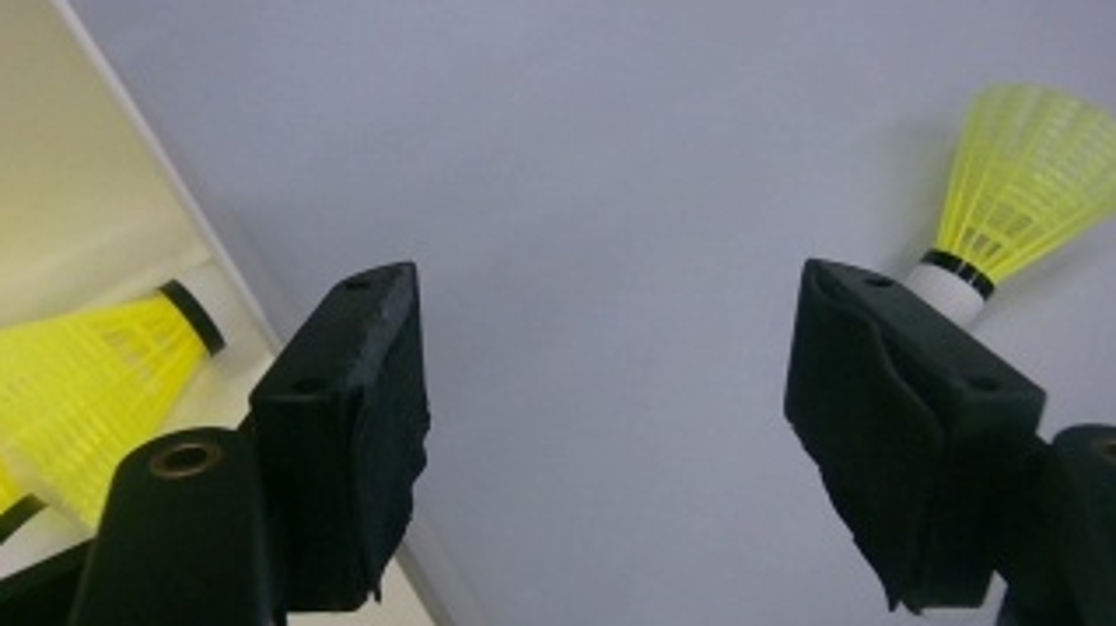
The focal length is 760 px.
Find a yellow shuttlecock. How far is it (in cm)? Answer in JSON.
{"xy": [1054, 166], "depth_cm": 24.4}
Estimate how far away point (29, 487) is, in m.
0.22
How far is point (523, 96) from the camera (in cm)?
28.4
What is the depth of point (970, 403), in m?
0.07
